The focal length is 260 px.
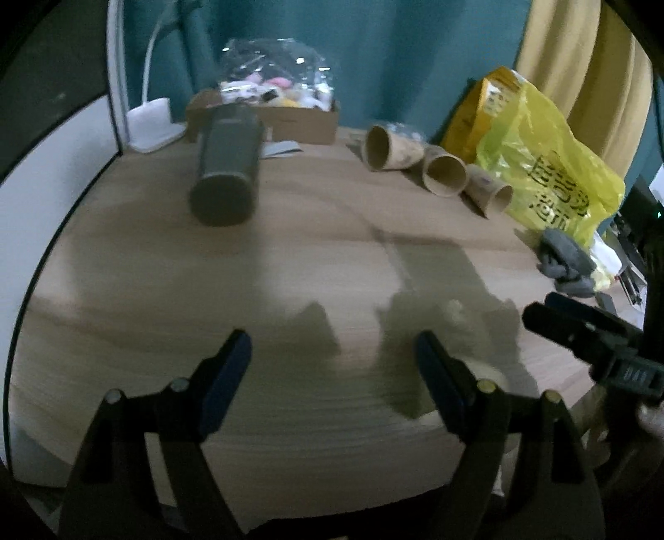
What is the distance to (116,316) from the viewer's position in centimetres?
16.3

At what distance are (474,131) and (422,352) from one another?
51.0 centimetres

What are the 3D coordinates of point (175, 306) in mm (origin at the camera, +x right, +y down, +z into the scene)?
(-130, 31, 184)

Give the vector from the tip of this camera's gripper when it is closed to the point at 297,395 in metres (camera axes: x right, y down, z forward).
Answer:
(-0.023, 0.054, 0.032)

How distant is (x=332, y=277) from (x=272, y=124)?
0.285 m

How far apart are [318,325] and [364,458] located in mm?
111

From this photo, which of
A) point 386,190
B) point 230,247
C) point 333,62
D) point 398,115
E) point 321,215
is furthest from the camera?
point 398,115

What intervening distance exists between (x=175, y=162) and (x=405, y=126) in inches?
15.60

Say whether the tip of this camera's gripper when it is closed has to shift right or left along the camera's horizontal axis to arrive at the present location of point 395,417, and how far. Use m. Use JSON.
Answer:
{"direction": "right", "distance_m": 0.048}

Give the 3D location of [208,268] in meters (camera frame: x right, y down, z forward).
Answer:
(-0.112, -0.001, 0.214)

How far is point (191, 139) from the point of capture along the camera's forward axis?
1.147ft

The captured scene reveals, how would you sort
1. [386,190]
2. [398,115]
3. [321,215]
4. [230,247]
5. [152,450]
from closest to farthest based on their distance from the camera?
[152,450] → [230,247] → [321,215] → [386,190] → [398,115]

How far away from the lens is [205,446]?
0.411ft

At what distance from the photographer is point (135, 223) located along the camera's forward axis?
0.749 feet

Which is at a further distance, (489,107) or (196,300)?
(489,107)

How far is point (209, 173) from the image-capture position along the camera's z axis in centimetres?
19.6

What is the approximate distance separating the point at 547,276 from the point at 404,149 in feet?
1.007

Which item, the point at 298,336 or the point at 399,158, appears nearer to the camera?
the point at 298,336

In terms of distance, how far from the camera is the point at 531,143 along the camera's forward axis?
315mm

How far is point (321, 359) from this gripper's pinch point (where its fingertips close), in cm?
6.2

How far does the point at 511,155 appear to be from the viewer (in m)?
0.347

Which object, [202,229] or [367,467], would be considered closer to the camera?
[367,467]

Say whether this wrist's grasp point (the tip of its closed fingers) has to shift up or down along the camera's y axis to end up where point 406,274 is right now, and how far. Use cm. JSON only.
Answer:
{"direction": "up", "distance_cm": 2.9}

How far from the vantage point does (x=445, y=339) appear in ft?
0.692

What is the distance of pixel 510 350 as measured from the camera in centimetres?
21.2

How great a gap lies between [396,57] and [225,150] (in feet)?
1.384

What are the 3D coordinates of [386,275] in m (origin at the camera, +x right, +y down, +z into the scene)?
(0.054, 0.005, 0.246)
